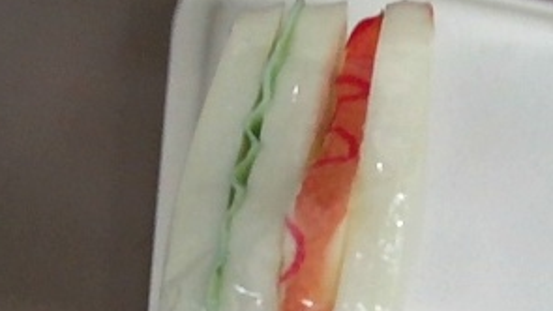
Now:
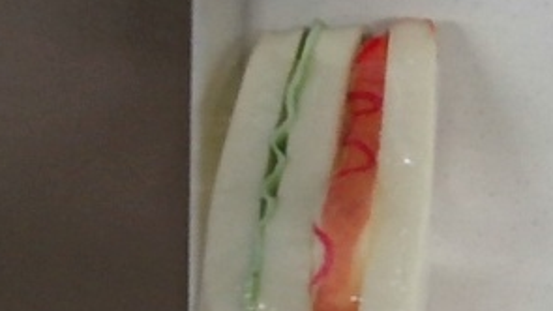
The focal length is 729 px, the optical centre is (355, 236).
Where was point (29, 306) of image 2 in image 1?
[23, 260]
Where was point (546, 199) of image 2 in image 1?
[418, 190]
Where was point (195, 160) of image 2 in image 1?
[167, 150]
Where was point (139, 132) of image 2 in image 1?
[125, 128]
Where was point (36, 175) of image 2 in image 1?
[40, 157]
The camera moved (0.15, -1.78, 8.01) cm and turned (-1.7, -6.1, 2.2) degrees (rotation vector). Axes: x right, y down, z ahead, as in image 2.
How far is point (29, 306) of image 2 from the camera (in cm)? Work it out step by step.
In image 1: (23, 260)
Lens distortion: small
Without the rotation = (23, 260) rotated by (1.7, 6.1, -2.2) degrees = (114, 249)
Shift in x = 114 − 29 = 85 px
Pixels from centre = 114 − 355 = -241 px
Depth = (focal length × move right − pixels from centre × move ahead) ÷ shift = (729 × 0.15 − (-241) × 8.01) ÷ 85 = (109.35 − (-1930.41)) ÷ 85 = 2039.76 ÷ 85 = 24.0 cm
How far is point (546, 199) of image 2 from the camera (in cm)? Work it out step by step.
In image 1: (418, 190)
Lens distortion: small
Without the rotation = (418, 190) rotated by (1.7, 6.1, -2.2) degrees = (495, 163)
Shift in x = 495 − 546 = -51 px
Pixels from centre = 495 − 355 = 140 px
Depth = (focal length × move right − pixels from centre × move ahead) ÷ shift = (729 × 0.15 − 140 × 8.01) ÷ (-51) = (109.35 − 1121.4) ÷ (-51) = -1012.05 ÷ (-51) = 19.8 cm
